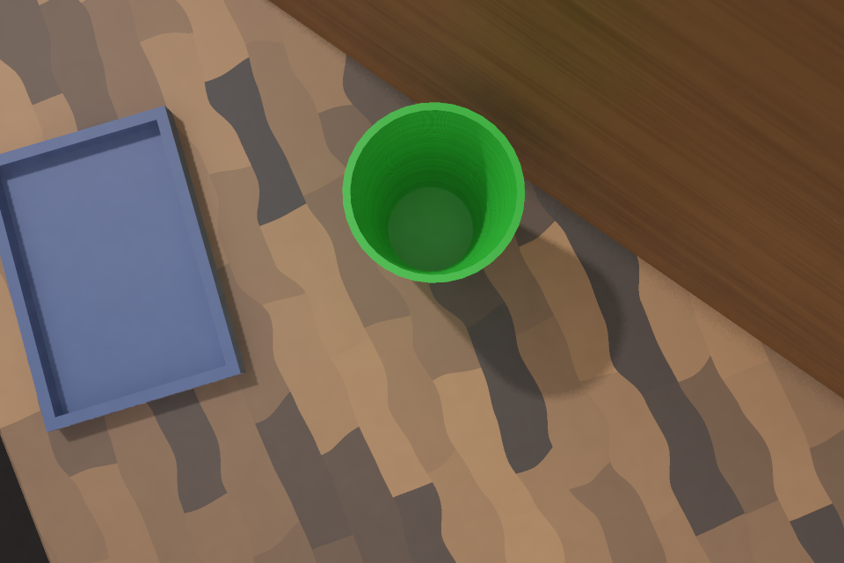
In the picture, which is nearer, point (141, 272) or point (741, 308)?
point (741, 308)

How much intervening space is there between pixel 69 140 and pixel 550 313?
0.256 metres

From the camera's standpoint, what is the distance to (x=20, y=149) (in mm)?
397

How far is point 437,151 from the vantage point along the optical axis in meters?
0.353

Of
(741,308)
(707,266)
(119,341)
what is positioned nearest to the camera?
(707,266)

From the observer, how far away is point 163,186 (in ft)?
1.330

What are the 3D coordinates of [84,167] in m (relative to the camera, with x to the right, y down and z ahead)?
(-0.171, -0.058, 0.406)

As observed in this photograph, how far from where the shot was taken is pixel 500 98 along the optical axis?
0.325 m

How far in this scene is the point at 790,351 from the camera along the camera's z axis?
0.385 m

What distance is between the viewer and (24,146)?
410 mm

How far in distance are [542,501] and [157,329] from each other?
0.210 meters

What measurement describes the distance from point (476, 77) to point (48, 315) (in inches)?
9.61

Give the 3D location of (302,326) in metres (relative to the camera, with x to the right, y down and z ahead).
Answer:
(-0.060, 0.023, 0.403)

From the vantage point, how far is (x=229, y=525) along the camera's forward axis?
0.395 metres

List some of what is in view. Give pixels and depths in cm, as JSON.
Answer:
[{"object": "cup", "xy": [433, 192], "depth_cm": 40.4}]

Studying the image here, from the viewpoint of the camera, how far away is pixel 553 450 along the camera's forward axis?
0.398 m

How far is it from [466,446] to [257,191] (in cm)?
16.7
